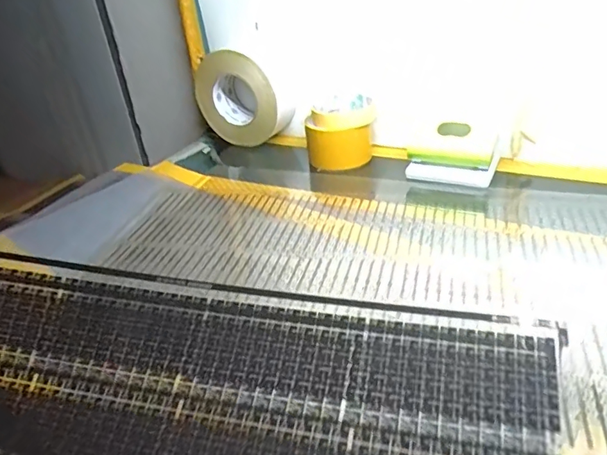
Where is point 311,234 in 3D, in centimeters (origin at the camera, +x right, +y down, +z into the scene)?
(0.8, 0.7, 52.7)

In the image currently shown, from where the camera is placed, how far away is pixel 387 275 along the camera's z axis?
456mm

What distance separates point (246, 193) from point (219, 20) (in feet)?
0.971

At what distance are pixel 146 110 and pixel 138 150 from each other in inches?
3.80

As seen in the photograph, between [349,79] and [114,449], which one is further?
[349,79]

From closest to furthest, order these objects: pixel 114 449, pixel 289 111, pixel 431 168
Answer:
pixel 114 449 < pixel 431 168 < pixel 289 111

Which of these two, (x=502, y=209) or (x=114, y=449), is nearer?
(x=114, y=449)

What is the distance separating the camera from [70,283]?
339 millimetres

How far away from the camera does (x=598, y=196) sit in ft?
1.795

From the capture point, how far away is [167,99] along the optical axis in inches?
40.59

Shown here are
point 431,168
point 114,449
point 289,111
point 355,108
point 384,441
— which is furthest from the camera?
point 289,111

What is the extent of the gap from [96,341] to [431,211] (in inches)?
14.05

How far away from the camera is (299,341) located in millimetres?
300

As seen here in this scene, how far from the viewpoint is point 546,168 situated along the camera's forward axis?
0.622m

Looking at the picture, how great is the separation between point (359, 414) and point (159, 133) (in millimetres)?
917

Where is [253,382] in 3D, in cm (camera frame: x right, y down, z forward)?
(-2.9, 9.0, 29.3)

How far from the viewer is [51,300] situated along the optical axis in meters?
0.336

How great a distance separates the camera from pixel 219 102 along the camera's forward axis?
30.23 inches

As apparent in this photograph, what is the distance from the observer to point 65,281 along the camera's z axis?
1.114 ft

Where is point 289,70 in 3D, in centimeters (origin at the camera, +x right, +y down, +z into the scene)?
(-2.2, -24.0, 77.2)

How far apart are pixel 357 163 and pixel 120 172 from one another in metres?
0.347

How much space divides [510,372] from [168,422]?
0.191 m
